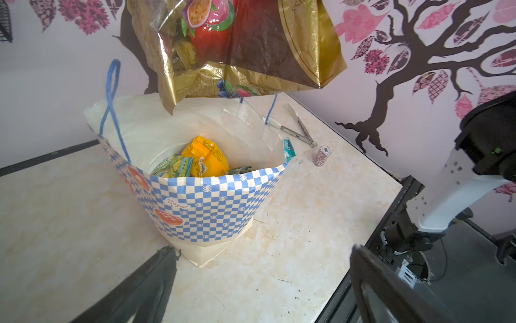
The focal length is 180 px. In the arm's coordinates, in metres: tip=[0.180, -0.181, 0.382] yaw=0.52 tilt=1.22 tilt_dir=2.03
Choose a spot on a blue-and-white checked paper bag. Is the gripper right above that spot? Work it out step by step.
Blue-and-white checked paper bag: pixel (212, 206)
Where the gripper would land: (233, 312)
Offset right in the picture ~ -0.048 m
Offset up in the picture ~ 0.102 m
Picture right, in the arm's axes = (cos(yaw), sin(yaw)) = (cos(0.52), sin(0.52)) = (0.868, 0.497)
Picture up, in the arm's axes = (-sin(yaw), cos(yaw)) = (-0.497, 0.868)
Move = offset right * picture right + offset up * picture up = -0.048 * (0.868, 0.497) + 0.102 * (-0.497, 0.868) = (-0.092, 0.065) m
Target = tip + move = (0.180, -0.181) + (-0.092, 0.065) = (0.088, -0.116) m
Length of the move = sqrt((-0.092)**2 + 0.065**2) = 0.113 m
Lined up (within 0.02 m)? 0.113 >= 0.02, so no
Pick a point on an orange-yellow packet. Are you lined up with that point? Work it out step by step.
Orange-yellow packet: pixel (206, 160)
Where the gripper would land: (233, 312)
Offset right in the picture ~ -0.098 m
Offset up in the picture ~ 0.278 m
Picture right, in the arm's axes = (cos(yaw), sin(yaw)) = (cos(0.52), sin(0.52)) = (0.868, 0.497)
Picture up, in the arm's axes = (-sin(yaw), cos(yaw)) = (-0.497, 0.868)
Move = offset right * picture right + offset up * picture up = -0.098 * (0.868, 0.497) + 0.278 * (-0.497, 0.868) = (-0.223, 0.193) m
Target = tip + move = (0.180, -0.181) + (-0.223, 0.193) = (-0.043, 0.012) m
Length of the move = sqrt((-0.223)**2 + 0.193**2) = 0.295 m
Lined up (within 0.02 m)? 0.295 >= 0.02, so no
